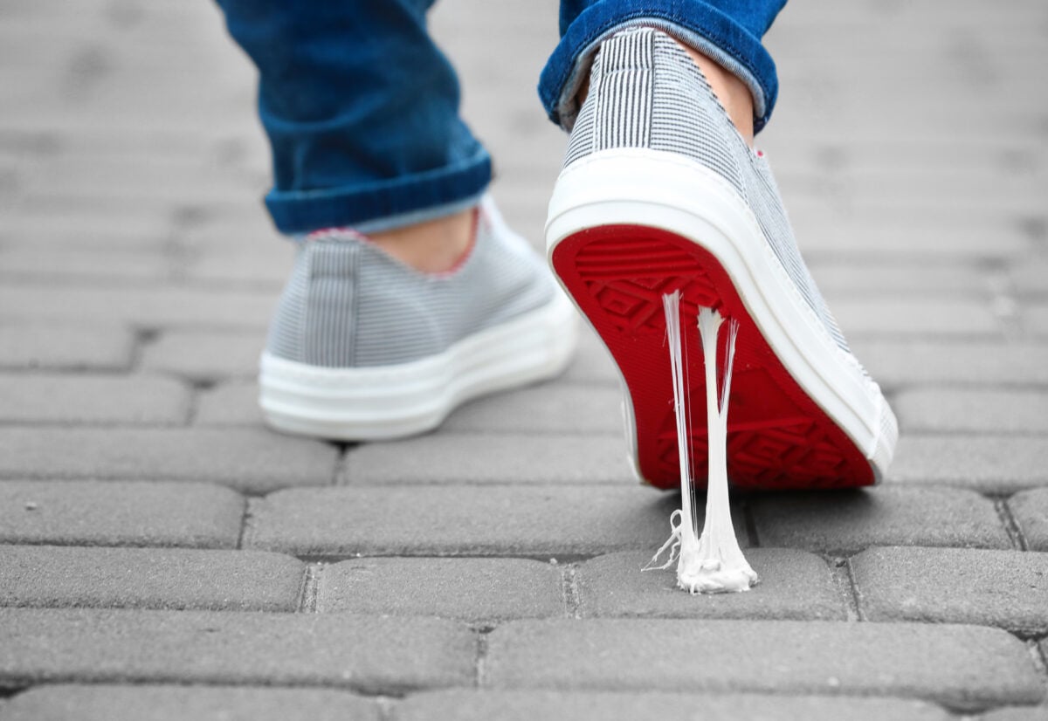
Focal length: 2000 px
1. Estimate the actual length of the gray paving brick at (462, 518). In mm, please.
218 mm
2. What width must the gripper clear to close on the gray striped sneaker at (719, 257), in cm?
8.5 cm
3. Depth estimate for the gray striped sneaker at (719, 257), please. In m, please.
0.760 m
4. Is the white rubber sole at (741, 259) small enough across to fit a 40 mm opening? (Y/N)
N
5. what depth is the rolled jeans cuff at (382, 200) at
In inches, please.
38.7 in
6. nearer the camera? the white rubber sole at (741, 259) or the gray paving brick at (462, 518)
the white rubber sole
